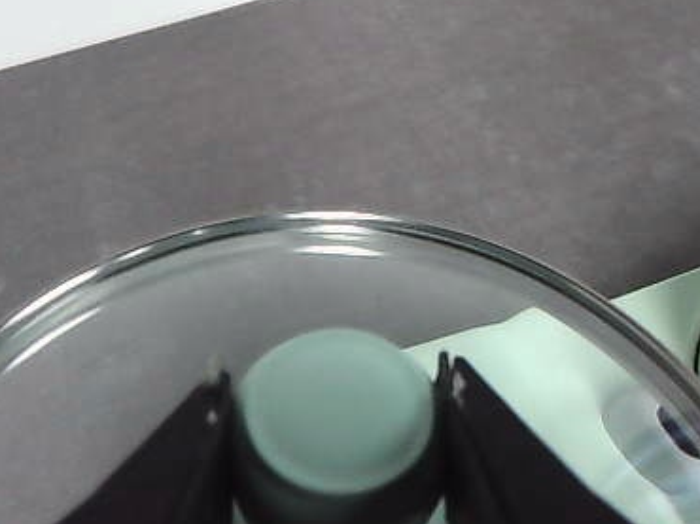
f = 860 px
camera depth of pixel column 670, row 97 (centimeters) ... 57.6
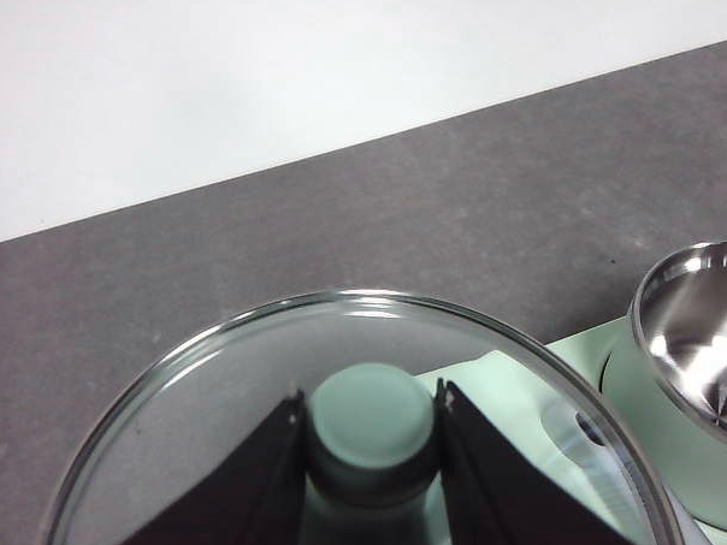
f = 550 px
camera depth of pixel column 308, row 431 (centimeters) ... 11.2
